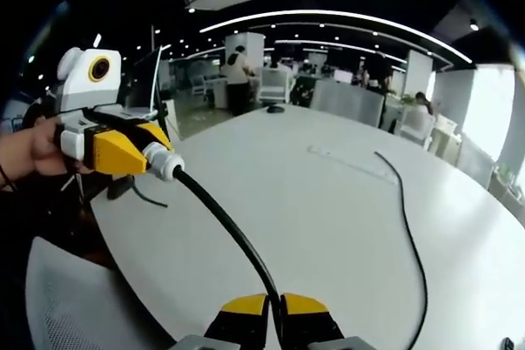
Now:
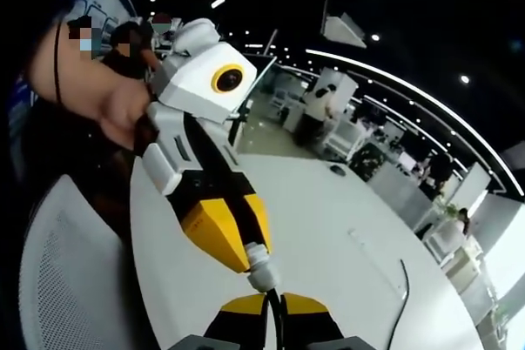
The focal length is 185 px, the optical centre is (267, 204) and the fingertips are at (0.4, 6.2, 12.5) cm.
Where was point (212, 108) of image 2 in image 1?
[99, 94]
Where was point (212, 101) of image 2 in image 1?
[96, 89]
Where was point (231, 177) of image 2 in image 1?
[125, 122]
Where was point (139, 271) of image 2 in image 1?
[129, 279]
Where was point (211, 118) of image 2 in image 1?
[102, 103]
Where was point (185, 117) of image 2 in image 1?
[83, 111]
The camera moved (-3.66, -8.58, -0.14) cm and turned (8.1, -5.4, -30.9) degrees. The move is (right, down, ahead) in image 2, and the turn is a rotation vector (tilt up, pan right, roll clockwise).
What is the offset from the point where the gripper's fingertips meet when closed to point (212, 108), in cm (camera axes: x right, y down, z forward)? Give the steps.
In image 1: (99, 94)
Lens distortion: too large to triangulate
Estimated depth ≈ 13.9 cm
Right of the camera ≈ -4.8 cm
Down from the camera ≈ -8.3 cm
From the fingertips = (right, down, depth) - fingertips = (-4.8, -8.3, 13.9) - (0.4, 6.2, 12.5) = (-5.2, -14.5, 1.4) cm
Between the fingers? no
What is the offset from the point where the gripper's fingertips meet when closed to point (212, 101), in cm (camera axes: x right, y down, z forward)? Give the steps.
In image 1: (96, 89)
Lens distortion: too large to triangulate
Estimated depth ≈ 13.1 cm
Right of the camera ≈ -4.6 cm
Down from the camera ≈ -8.6 cm
From the fingertips = (right, down, depth) - fingertips = (-4.6, -8.6, 13.1) - (0.4, 6.2, 12.5) = (-5.0, -14.8, 0.6) cm
Between the fingers? no
